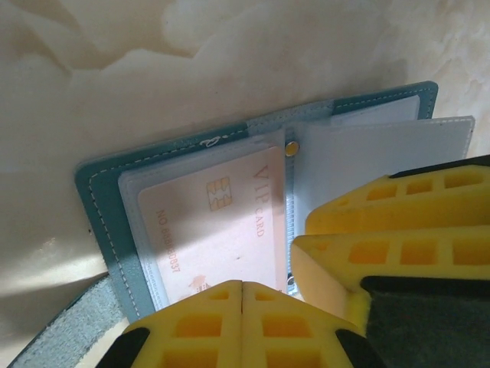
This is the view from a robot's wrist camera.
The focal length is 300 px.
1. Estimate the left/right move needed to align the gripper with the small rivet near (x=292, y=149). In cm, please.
right: 2.0 centimeters
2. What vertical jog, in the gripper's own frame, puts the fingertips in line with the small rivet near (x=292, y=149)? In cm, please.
up: 3.2 centimeters
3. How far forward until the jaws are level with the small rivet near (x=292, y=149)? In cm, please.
4.8 centimeters
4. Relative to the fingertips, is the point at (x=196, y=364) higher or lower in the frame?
lower
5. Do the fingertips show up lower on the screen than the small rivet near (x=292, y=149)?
yes
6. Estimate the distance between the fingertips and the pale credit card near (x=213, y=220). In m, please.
0.029 meters
